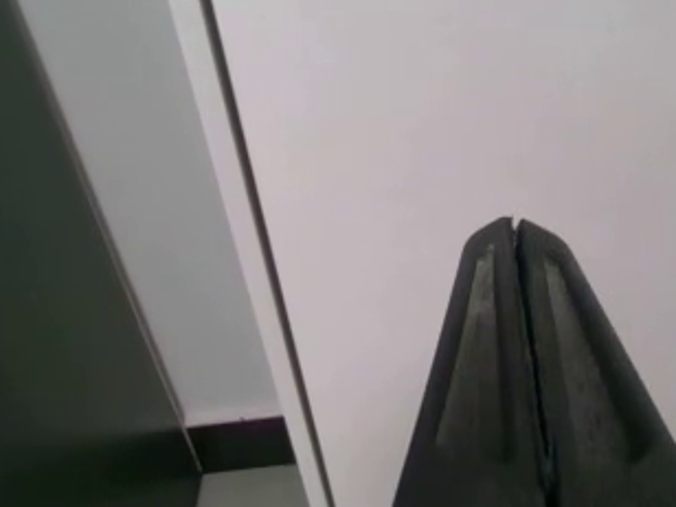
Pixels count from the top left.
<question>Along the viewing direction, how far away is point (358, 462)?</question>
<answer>16.1 inches</answer>
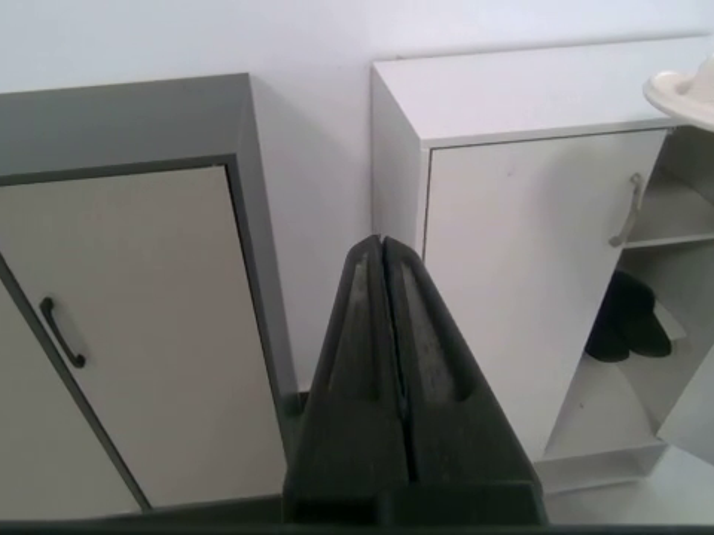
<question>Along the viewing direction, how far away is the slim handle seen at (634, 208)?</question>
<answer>22.8 inches</answer>
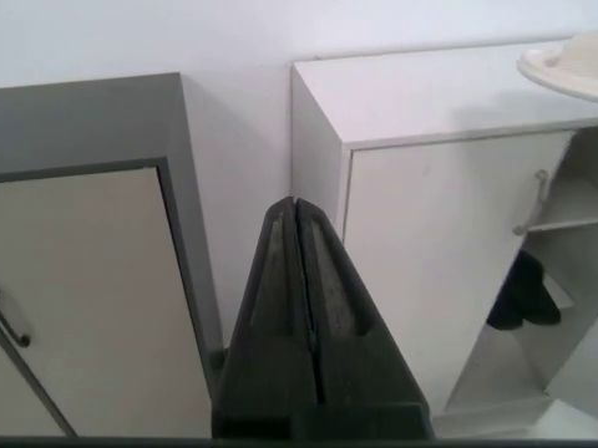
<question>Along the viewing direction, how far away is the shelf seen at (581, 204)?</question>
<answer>28.9 inches</answer>
